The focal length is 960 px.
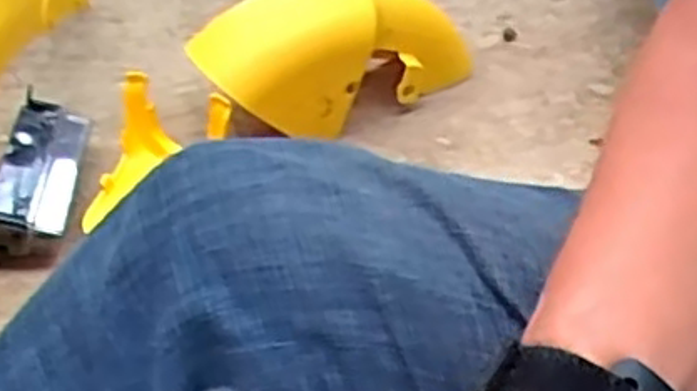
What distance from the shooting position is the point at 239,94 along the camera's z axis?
951mm

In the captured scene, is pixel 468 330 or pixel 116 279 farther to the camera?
pixel 116 279

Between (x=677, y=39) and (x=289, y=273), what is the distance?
0.540 ft

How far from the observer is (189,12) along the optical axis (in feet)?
4.203

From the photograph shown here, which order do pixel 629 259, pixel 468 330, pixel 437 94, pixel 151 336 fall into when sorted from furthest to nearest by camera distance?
pixel 437 94
pixel 151 336
pixel 468 330
pixel 629 259

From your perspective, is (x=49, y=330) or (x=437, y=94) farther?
(x=437, y=94)

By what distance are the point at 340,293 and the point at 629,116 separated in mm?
124

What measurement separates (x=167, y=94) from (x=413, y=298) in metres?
0.785

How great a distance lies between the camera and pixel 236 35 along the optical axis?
0.960 meters

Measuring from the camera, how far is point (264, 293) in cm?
37.8

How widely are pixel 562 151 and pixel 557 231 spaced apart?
0.652 metres

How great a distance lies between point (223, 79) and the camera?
0.952 metres

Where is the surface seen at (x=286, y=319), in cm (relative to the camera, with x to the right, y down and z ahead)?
(-2.4, 4.9, 37.6)

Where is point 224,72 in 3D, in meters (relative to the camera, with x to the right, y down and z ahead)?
(-0.124, -0.123, 0.955)

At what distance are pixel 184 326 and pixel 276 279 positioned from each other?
0.044 m

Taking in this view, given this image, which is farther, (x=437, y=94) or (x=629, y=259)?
(x=437, y=94)

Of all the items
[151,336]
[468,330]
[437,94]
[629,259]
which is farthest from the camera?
[437,94]

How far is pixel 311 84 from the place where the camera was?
981 millimetres

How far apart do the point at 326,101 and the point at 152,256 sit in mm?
603

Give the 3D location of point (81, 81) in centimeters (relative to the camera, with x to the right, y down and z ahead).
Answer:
(-30.7, -13.1, 108.9)

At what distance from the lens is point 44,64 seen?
115.8 centimetres

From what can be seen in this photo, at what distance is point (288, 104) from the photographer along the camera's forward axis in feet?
3.247

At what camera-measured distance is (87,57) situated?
1148 mm
